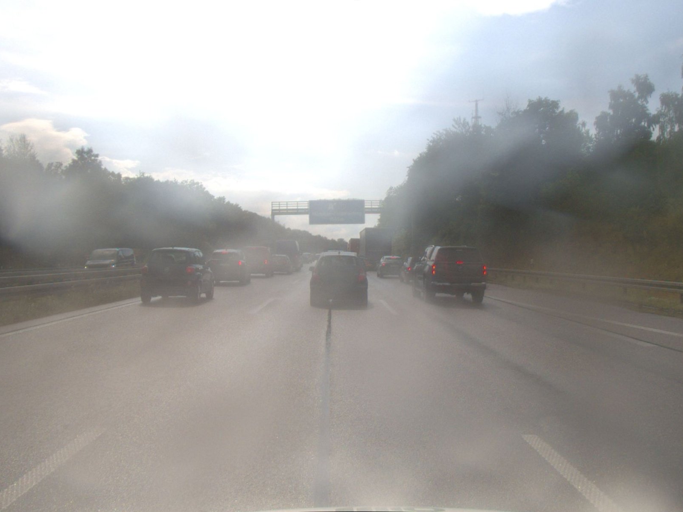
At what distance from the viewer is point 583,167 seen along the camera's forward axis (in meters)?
64.1

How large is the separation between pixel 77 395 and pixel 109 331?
252 inches

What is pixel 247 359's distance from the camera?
1016 centimetres

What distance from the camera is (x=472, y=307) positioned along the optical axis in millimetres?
20968

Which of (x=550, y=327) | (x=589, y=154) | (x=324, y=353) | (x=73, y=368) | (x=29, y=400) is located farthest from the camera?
(x=589, y=154)

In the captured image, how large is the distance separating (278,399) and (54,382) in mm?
2853

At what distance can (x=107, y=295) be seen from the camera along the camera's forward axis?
21.4m

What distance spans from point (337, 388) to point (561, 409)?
8.14 feet

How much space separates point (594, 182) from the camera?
62604 millimetres

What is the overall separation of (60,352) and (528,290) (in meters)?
22.9

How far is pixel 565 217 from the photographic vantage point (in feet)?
166

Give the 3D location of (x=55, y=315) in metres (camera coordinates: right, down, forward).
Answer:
(-6.87, 1.37, 16.69)

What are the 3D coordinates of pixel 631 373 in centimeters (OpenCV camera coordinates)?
(380, 147, 898)

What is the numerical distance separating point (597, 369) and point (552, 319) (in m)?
6.96

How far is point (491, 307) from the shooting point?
67.2 feet

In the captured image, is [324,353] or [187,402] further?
[324,353]

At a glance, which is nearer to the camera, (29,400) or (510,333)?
(29,400)

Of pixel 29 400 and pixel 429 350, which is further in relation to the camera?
pixel 429 350

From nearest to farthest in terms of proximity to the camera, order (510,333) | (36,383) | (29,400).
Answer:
(29,400) < (36,383) < (510,333)

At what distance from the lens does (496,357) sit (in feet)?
34.1

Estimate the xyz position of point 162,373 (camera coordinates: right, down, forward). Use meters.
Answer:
(-2.25, 1.42, 8.72)

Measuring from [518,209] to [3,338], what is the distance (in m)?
46.1

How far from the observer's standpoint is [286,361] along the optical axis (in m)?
9.67
